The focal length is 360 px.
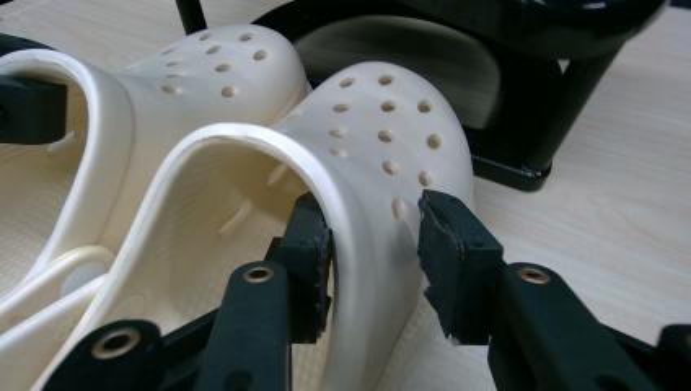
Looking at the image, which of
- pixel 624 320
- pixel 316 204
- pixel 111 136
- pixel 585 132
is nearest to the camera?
pixel 316 204

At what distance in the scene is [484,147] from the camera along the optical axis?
219mm

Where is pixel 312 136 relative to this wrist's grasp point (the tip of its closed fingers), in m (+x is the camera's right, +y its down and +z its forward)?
(-0.020, -0.026, 0.005)

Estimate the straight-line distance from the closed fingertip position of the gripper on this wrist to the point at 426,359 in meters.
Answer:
0.08

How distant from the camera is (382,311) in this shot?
8.8 cm

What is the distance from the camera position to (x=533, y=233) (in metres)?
0.19

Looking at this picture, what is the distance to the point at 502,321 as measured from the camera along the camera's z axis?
70mm

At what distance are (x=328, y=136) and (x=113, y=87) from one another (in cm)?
7.3

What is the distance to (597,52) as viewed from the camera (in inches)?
5.65

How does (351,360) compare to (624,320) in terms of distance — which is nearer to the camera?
(351,360)

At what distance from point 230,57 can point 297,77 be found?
1.48 inches

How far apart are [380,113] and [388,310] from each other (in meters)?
0.09

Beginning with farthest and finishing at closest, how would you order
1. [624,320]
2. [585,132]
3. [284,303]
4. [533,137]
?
[585,132] → [533,137] → [624,320] → [284,303]

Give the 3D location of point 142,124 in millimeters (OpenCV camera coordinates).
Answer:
(-61, -21, 106)

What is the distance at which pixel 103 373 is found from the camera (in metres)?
0.05

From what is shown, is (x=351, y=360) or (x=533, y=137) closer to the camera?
(x=351, y=360)

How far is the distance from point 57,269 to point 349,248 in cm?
9.3

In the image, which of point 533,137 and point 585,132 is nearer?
point 533,137

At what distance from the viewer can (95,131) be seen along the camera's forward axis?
0.355 feet

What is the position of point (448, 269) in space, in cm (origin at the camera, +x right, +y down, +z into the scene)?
(2.3, 1.6, 7.7)

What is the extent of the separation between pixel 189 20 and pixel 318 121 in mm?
178

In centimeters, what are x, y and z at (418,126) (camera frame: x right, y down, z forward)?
(3.2, -3.0, 15.4)

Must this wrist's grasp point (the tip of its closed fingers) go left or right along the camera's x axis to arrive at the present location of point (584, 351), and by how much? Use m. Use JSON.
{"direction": "right", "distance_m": 0.026}

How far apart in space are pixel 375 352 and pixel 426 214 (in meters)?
0.04

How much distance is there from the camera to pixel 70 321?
8.9 centimetres

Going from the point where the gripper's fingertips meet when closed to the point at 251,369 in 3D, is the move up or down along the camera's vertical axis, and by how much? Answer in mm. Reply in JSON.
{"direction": "down", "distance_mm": 17}

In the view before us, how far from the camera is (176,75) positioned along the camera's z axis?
16.4 centimetres
